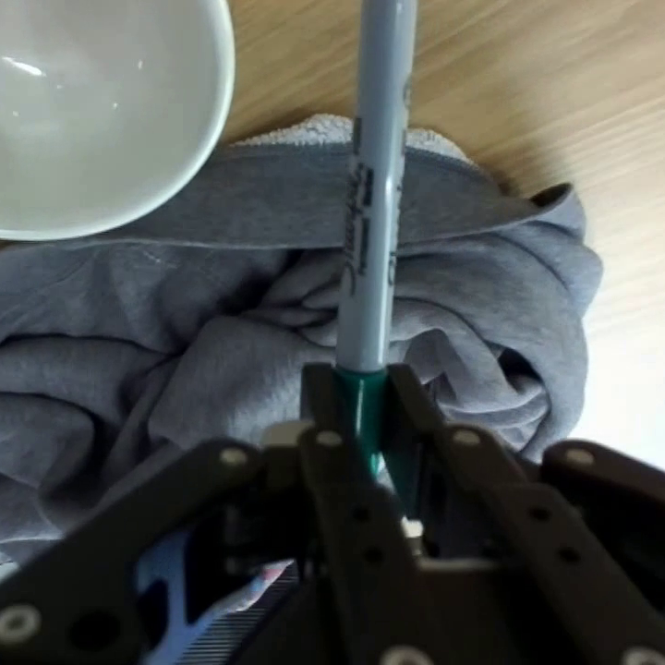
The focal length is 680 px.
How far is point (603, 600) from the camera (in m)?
0.079
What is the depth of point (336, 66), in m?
0.248
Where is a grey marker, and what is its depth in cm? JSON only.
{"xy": [356, 349], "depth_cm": 15.5}
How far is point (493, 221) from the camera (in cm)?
25.7
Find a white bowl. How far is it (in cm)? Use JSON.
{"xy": [19, 116], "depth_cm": 22.7}
